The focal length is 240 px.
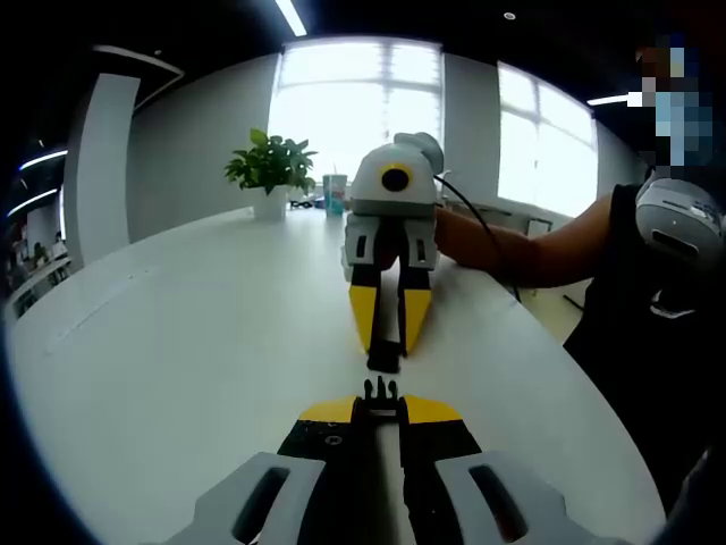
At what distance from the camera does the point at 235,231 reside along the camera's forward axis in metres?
0.624

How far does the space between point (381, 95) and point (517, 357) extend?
2.539 m

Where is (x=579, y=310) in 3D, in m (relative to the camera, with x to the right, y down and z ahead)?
(2.184, 0.260, 1.860)

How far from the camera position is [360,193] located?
0.612ft

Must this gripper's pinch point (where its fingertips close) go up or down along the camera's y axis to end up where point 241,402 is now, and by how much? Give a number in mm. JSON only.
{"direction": "down", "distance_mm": 19}

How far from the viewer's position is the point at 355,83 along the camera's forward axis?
1.753 metres

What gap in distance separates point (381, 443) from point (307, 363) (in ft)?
0.252

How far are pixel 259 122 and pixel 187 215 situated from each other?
1.304 metres

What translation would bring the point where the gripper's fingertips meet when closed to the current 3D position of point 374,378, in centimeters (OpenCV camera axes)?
(0.3, 0.9, 2.2)

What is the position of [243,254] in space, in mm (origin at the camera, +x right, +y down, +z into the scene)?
(-240, -57, 392)

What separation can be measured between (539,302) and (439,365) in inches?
97.13

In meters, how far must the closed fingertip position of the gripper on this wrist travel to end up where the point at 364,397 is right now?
0.017

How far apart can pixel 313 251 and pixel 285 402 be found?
1.078ft

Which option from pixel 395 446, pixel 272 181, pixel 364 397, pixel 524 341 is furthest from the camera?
pixel 272 181

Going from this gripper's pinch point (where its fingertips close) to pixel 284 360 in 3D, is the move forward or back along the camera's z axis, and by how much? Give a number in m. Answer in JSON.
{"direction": "forward", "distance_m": 0.032}

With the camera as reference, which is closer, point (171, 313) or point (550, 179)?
point (171, 313)

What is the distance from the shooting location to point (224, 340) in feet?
0.549

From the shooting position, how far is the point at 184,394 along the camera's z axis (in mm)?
107

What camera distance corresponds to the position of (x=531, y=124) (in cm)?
175.8

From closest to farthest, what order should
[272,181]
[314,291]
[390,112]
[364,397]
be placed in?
1. [364,397]
2. [314,291]
3. [272,181]
4. [390,112]

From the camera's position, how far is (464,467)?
0.163ft

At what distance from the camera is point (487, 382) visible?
14.3cm

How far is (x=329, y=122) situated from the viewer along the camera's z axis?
75.76 inches

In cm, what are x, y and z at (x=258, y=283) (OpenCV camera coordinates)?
(-14.5, -0.3, 27.6)

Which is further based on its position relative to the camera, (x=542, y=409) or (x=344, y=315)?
(x=344, y=315)

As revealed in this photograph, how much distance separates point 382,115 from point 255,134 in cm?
165.5
